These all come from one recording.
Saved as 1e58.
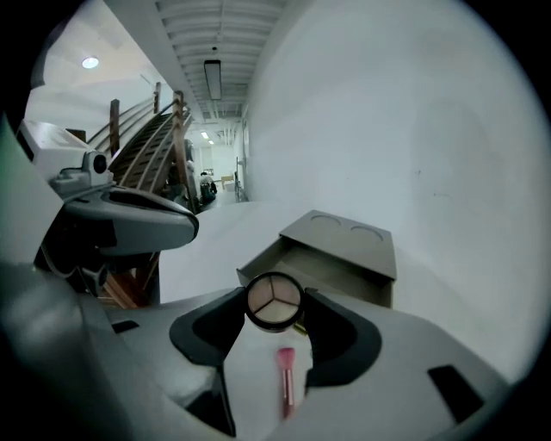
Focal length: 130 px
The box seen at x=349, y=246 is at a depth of 24 cm.
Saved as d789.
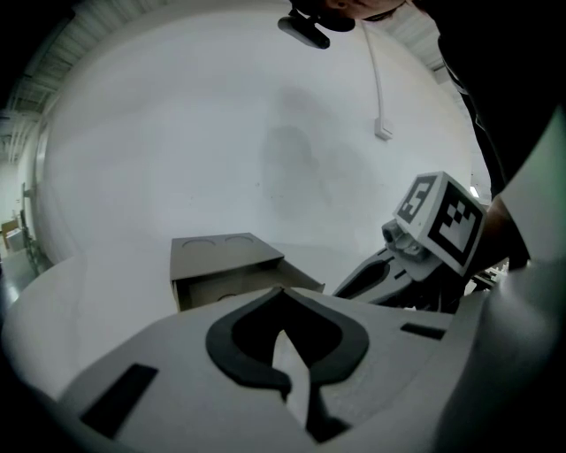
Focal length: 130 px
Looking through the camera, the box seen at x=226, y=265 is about 25 cm away.
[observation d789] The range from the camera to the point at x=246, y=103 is 39 cm.
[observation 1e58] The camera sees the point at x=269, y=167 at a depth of 137 cm.
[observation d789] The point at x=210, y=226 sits 48 cm from the camera.
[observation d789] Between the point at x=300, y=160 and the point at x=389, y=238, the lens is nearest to the point at x=389, y=238.
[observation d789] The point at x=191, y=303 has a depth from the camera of 18 cm.
